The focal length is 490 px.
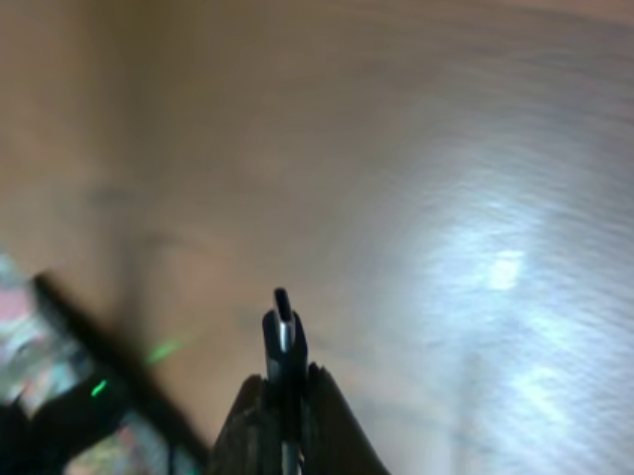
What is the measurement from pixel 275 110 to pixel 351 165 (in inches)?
2.10

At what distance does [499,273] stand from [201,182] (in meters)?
0.19

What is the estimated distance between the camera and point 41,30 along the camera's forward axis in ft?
1.27

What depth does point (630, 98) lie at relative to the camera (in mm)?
158

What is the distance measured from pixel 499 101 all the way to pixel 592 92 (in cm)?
2.9

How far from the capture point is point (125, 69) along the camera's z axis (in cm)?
32.6

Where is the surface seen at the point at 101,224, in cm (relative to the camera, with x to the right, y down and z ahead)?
(-19.7, -1.2, 42.7)

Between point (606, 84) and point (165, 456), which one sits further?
point (165, 456)

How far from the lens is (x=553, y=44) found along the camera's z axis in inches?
6.51

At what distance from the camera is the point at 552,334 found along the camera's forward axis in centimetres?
19.7

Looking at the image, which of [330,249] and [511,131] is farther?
[330,249]

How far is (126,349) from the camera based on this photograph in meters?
0.48

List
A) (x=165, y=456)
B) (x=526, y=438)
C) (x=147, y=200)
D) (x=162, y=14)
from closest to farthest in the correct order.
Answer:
1. (x=526, y=438)
2. (x=162, y=14)
3. (x=147, y=200)
4. (x=165, y=456)

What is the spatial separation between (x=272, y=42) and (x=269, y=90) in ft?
0.08

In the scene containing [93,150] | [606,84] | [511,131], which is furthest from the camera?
[93,150]

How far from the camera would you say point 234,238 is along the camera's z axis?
12.08 inches

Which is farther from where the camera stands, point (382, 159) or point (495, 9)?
point (382, 159)

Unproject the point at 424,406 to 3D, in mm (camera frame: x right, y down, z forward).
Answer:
(54, 85, 251)

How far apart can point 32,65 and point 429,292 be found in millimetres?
410

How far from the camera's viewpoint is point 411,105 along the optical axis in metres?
0.20

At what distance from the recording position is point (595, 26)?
15.7cm

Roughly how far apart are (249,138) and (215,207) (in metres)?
0.06

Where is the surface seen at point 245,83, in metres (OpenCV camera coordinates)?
(-0.039, -0.083, 0.259)
